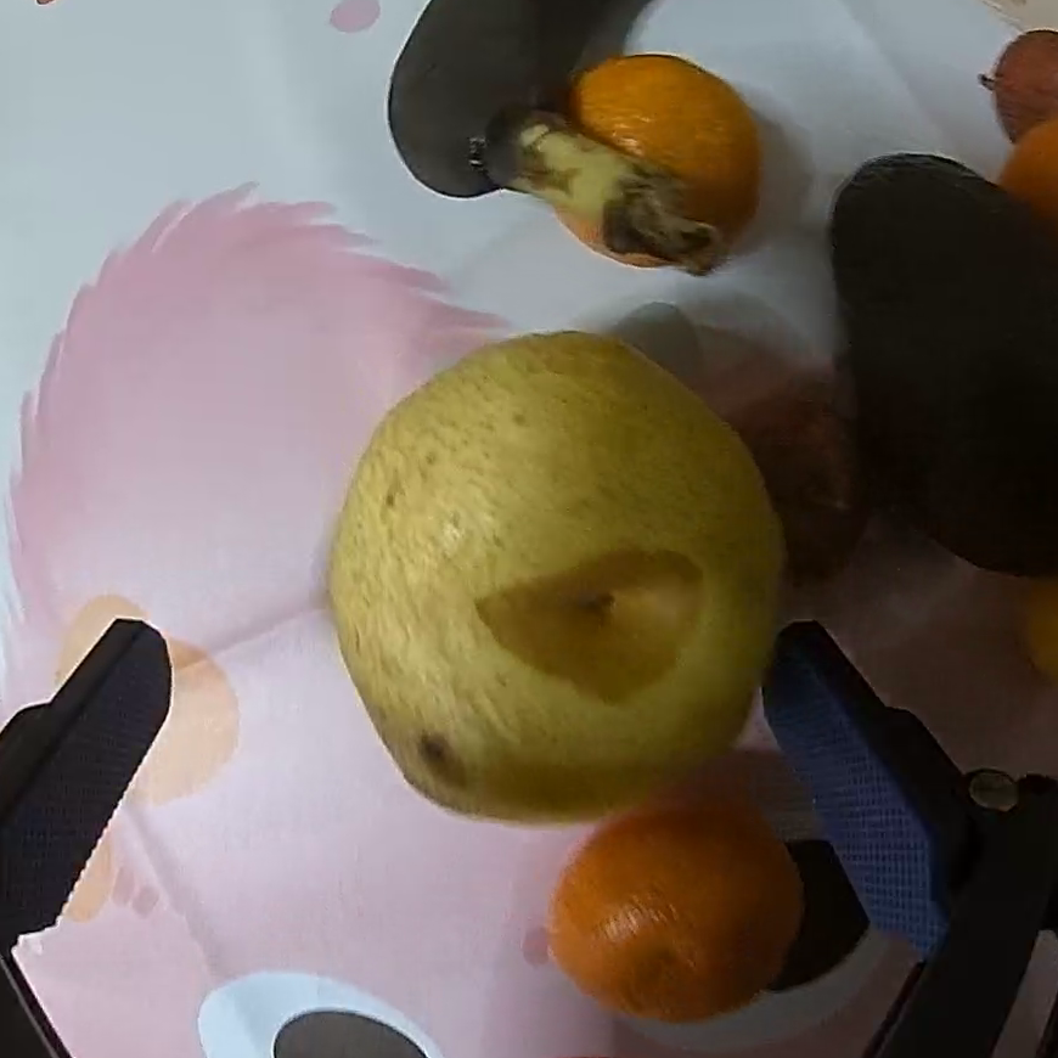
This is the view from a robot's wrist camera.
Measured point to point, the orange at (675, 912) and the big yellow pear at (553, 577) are 6.7 centimetres apart.
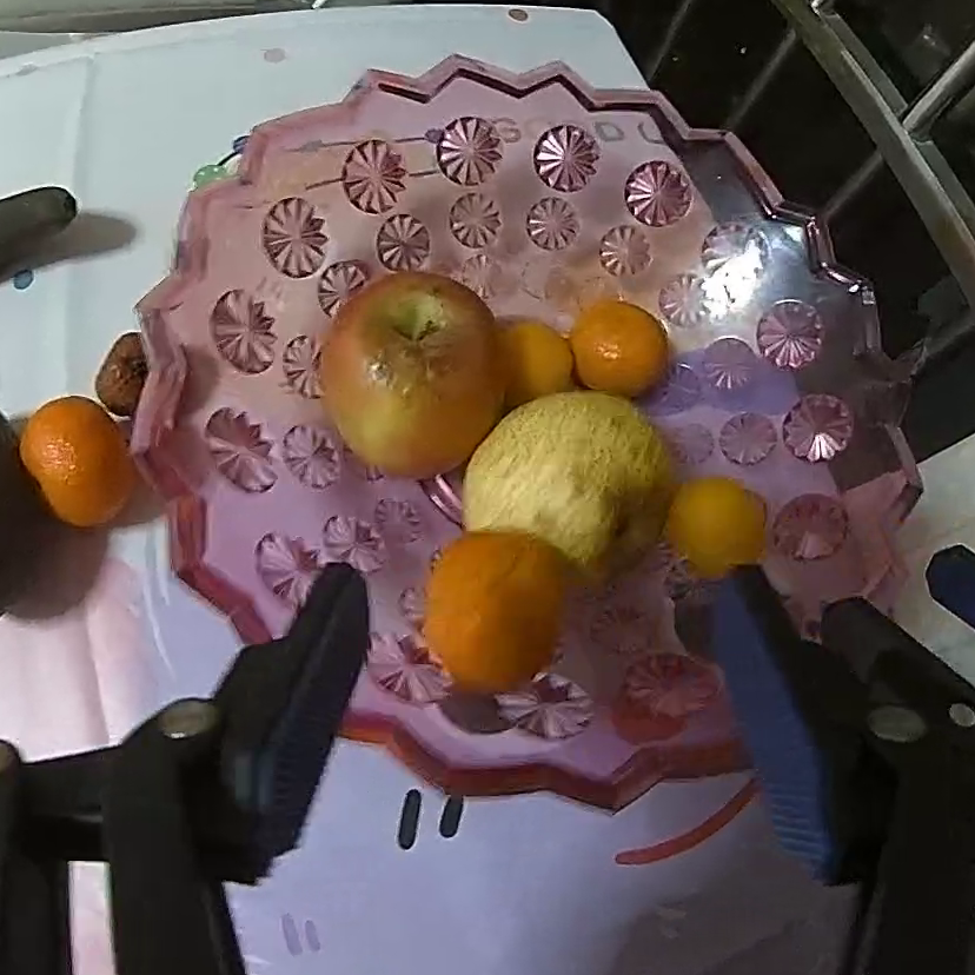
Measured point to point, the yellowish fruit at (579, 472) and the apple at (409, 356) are 6.4 centimetres apart.
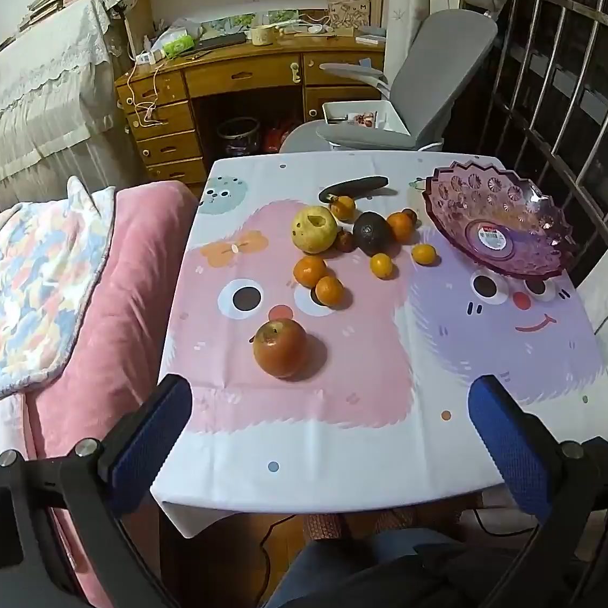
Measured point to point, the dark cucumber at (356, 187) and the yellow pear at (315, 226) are 14.7 centimetres apart.
